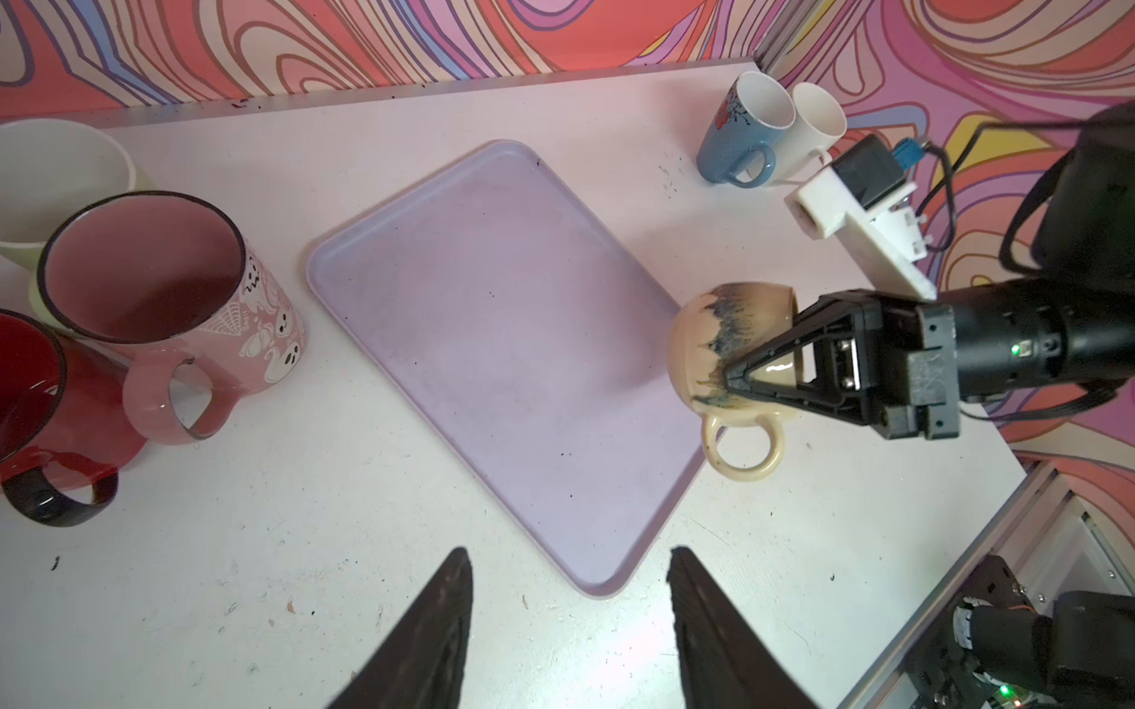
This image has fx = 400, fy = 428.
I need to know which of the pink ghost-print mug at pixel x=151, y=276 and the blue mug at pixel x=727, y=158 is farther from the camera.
The blue mug, it's more distant.
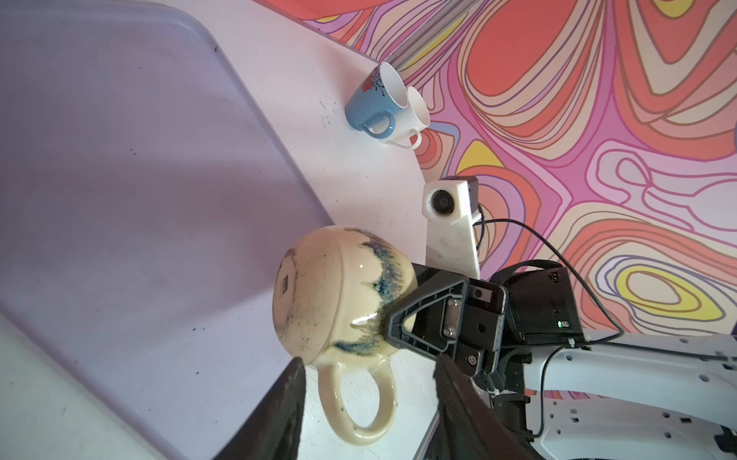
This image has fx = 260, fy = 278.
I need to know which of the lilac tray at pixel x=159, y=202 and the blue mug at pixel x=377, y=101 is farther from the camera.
The blue mug, it's more distant.
